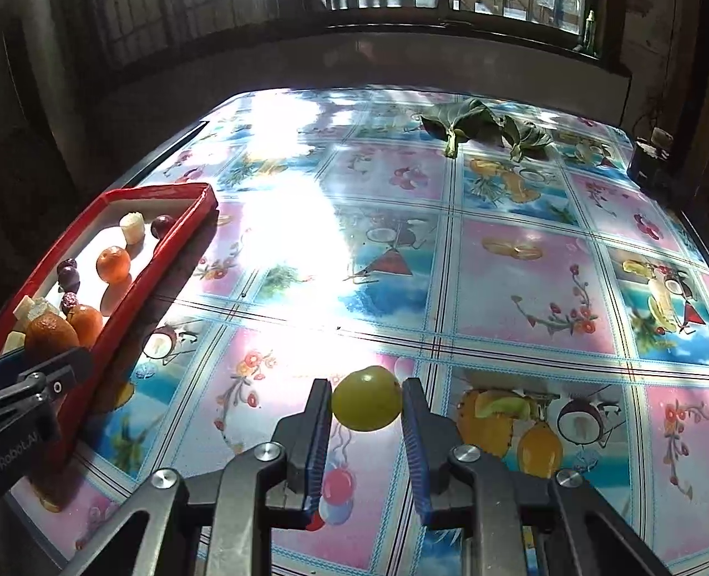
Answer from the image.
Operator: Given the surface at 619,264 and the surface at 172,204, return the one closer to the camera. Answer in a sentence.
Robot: That would be the surface at 619,264.
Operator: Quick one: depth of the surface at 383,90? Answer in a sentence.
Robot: It's 54.4 cm away.
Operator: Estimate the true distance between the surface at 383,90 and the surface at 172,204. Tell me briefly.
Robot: Looks like 41.8 cm.
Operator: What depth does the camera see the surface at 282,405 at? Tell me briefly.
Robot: Around 18.8 cm.
